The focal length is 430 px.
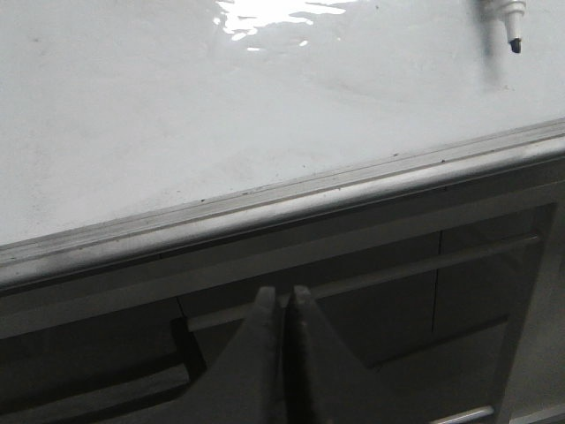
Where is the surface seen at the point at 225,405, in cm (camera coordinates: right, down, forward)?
(-0.8, 3.1, 6.4)

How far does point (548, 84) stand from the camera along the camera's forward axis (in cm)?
24.3

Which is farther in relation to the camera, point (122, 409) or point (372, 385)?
point (122, 409)

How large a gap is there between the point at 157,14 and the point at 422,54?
144mm

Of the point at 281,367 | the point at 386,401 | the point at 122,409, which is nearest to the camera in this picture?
the point at 386,401

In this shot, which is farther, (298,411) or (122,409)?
(122,409)

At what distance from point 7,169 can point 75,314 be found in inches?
3.22

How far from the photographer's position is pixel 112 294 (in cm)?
22.8

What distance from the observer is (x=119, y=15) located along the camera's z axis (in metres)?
0.229

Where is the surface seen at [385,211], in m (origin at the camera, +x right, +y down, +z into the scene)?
(0.055, 0.009, 0.233)

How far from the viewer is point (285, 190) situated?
0.225m

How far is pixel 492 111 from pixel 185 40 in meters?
0.169

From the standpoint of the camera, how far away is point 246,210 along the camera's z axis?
21.9cm

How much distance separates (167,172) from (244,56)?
0.243 ft

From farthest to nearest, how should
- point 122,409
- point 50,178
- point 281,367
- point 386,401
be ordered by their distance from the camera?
point 122,409
point 50,178
point 281,367
point 386,401

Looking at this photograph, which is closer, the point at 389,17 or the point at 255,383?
the point at 255,383

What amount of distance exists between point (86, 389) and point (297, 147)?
0.778ft

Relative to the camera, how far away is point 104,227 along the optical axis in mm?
215

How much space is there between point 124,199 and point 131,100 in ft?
0.168

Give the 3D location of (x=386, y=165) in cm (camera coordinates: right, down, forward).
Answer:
(5.5, -1.5, 23.1)

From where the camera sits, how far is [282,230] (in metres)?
0.224

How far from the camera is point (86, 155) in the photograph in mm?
219

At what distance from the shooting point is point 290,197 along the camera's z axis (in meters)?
0.223
